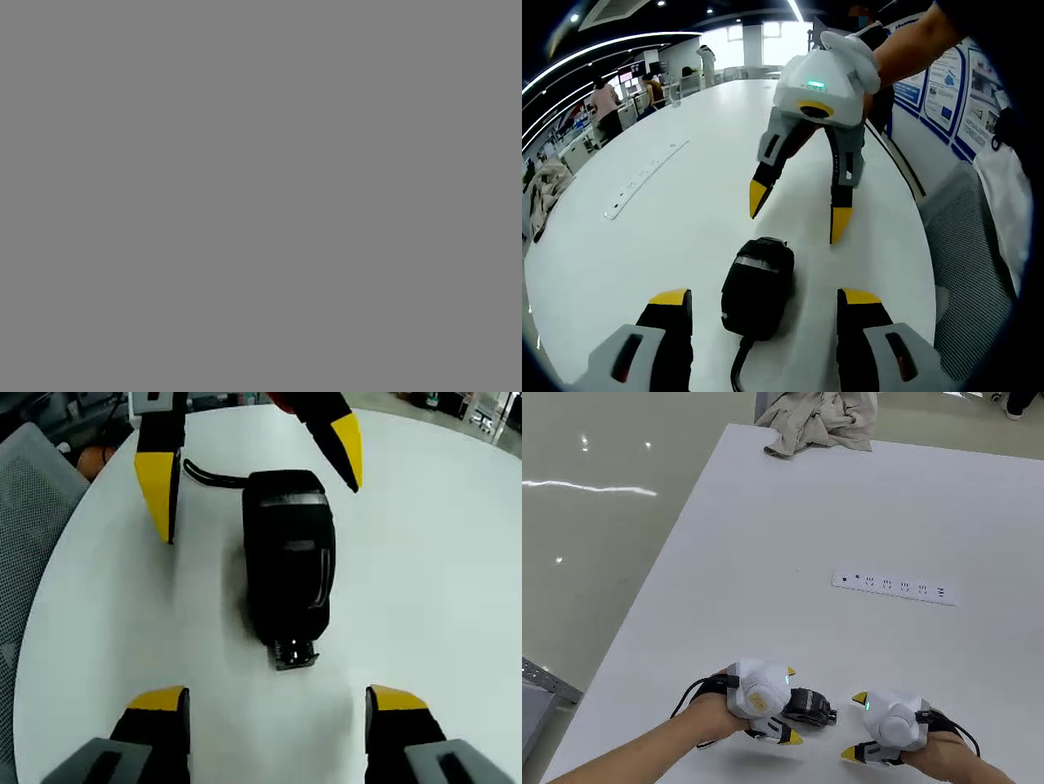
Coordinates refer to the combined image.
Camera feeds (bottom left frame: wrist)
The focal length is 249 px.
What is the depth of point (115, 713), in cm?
12.2
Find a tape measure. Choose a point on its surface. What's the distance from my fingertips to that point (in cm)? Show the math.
Where the fingertips would meet: at (286, 686), depth ≈ 12.5 cm
Tape measure: at (289, 559), depth ≈ 11.1 cm
Forward = object depth − fingertip depth = 11.1 − 12.5 = -1.4 cm
Right of the fingertips ≈ 0.0 cm
Down from the fingertips ≈ -6.8 cm
Total distance = √(forward² + right² + down²) = √((-1.4)² + 0.0² + (-6.8)²) = 6.9 cm
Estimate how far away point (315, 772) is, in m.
0.11
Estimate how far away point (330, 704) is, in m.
0.14
